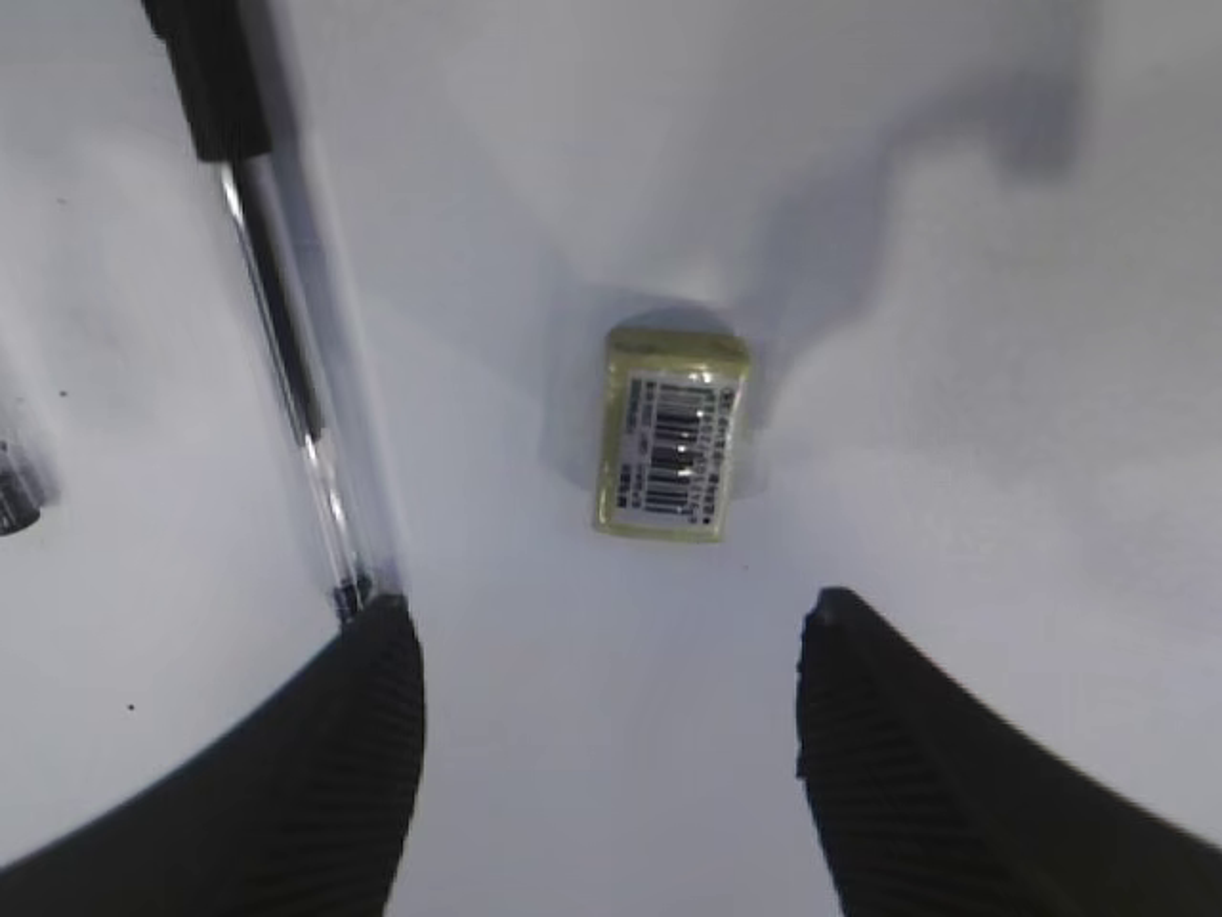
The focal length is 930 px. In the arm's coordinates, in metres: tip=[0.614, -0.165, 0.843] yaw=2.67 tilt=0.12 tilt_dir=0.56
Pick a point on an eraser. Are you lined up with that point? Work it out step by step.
Eraser: at (671, 455)
Where the gripper would land: (614, 479)
Offset right in the picture ≈ 0.008 m
Offset up in the picture ≈ 0.005 m
Picture right, in the arm's axes = (cos(yaw), sin(yaw)) = (cos(2.67), sin(2.67)) = (-0.891, 0.454)
Picture up, in the arm's axes = (-sin(yaw), cos(yaw)) = (-0.454, -0.891)
Move = offset right × picture right + offset up × picture up = 0.008 × (-0.891, 0.454) + 0.005 × (-0.454, -0.891) = (-0.009, -0.001) m
Goal = tip + move = (0.614, -0.165) + (-0.009, -0.001) = (0.605, -0.166) m
Distance to move = √((-0.009)² + (-0.001)²) = 0.009 m
Lined up (within 0.02 m)? 0.009 < 0.02, so yes
